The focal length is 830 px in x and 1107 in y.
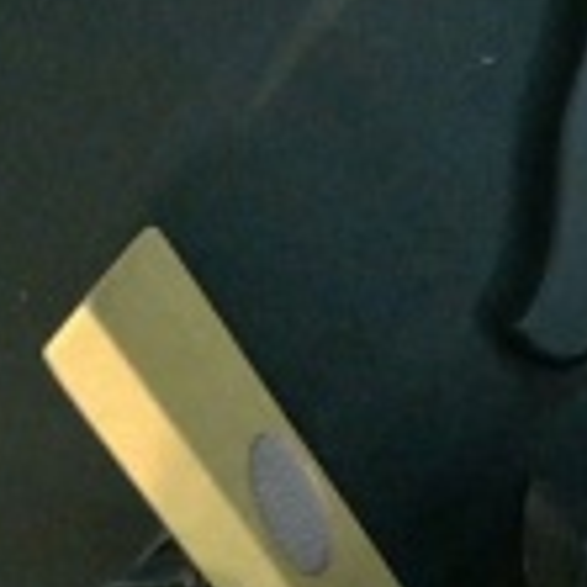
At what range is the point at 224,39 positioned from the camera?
0.140 m

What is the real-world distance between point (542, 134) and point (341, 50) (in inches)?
1.36

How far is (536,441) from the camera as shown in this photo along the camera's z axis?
0.145m

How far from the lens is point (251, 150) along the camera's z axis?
0.141 metres

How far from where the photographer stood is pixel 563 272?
135mm

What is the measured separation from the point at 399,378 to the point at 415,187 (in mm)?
24

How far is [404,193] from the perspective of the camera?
0.462ft

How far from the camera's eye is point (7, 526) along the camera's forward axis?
0.149m

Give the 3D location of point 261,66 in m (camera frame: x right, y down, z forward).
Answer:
(-0.005, -0.027, 0.140)

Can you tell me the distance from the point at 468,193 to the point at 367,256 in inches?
0.73

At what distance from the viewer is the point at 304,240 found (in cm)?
14.2

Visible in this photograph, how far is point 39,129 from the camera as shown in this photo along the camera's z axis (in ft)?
0.467

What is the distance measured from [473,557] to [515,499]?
1.1 cm

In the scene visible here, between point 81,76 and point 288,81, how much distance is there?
0.034 meters

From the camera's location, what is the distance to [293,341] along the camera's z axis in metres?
0.144

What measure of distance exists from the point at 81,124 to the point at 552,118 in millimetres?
77

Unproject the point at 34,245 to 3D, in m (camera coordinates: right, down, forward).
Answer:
(-0.043, -0.006, 0.144)

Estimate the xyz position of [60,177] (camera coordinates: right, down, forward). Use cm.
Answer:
(-3.8, -1.4, 14.3)
